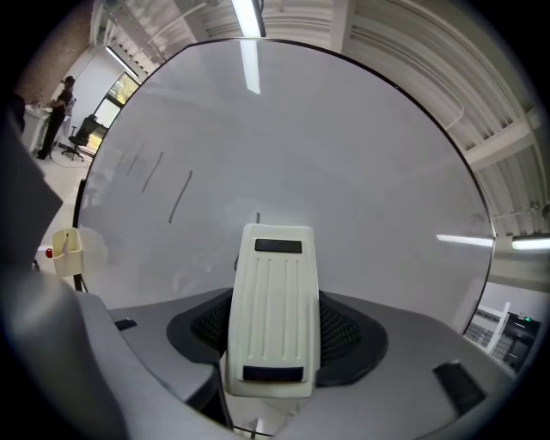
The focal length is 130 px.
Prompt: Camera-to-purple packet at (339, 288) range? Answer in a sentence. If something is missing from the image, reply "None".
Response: None

